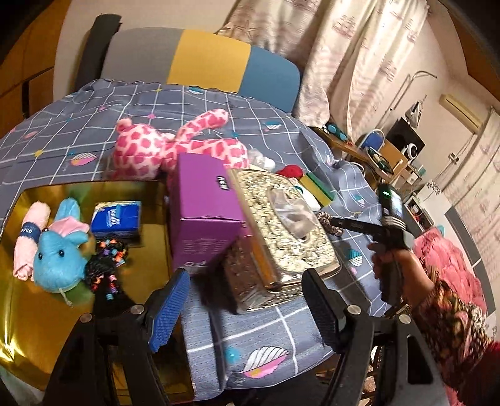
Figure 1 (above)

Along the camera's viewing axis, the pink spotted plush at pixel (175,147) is 275 millimeters out.
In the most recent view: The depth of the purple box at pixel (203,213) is 160 millimeters.
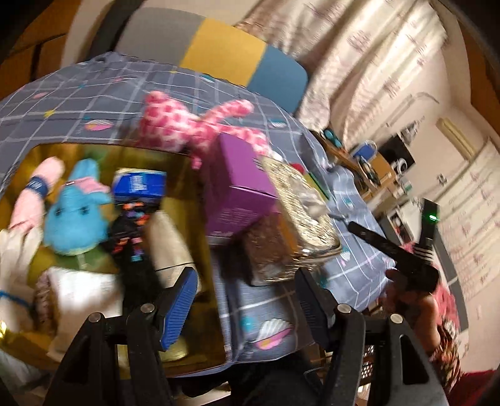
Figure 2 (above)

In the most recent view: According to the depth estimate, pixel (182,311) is 82 millimeters from the camera.
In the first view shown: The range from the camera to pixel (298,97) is 1066 millimeters.
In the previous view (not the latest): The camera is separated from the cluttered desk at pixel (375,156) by 1627 millimeters.
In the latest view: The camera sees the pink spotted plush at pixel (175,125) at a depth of 265 millimeters.
